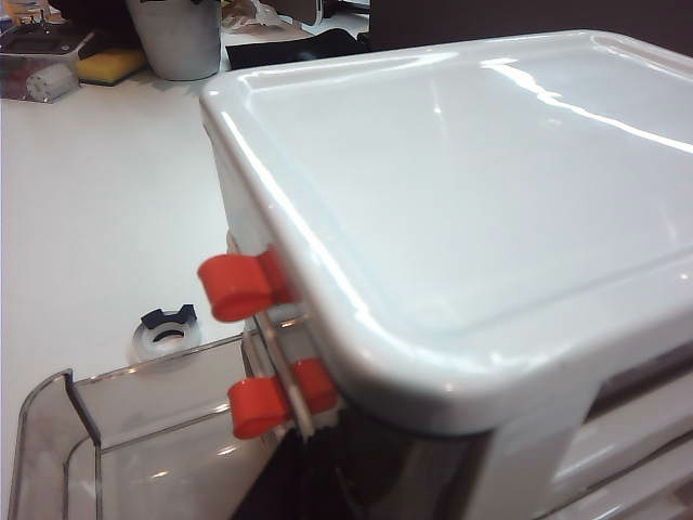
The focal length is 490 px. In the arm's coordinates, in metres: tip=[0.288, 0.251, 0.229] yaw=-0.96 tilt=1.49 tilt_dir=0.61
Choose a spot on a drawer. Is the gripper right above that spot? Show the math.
Drawer: pixel (455, 195)
Going straight down, the gripper lands at: (306, 450)
Offset right in the image: about 0.027 m
Offset up in the image: about 0.036 m
Image right, in the arm's axes = (cos(yaw), sin(yaw)) = (cos(-0.96), sin(-0.96)) = (0.574, -0.819)
Image up, in the arm's axes = (-sin(yaw), cos(yaw)) = (0.819, 0.574)
Move = offset right * image right + offset up * image up = 0.027 * (0.574, -0.819) + 0.036 * (0.819, 0.574) = (0.045, -0.001) m
Goal = tip + move = (0.288, 0.251) + (0.045, -0.001) = (0.333, 0.250) m
Distance to move = sqrt(0.045^2 + (-0.001)^2) = 0.045 m
Lined up (within 0.02 m)? 0.045 >= 0.02, so no
